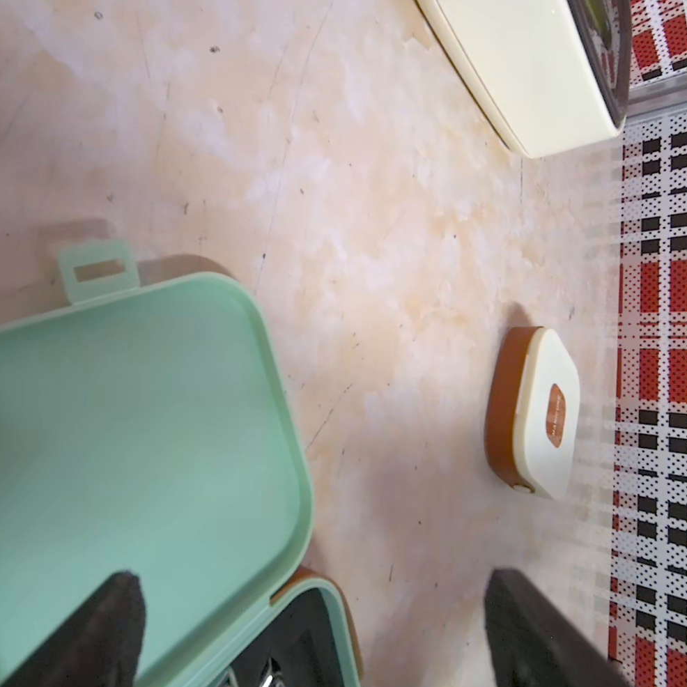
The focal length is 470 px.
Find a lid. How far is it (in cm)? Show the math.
Location: (104, 446)
Edge pixels: (49, 313), (196, 664)
Apparent span = √((196 - 49)² + (664 - 313)²) = 381 px
Real span ≈ 10.8 cm
Depth = focal length · real span / apparent span = 470 · 10.8 / 381 = 13.3 cm
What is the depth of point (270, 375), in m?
0.18
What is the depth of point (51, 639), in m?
0.07
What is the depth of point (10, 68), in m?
0.12
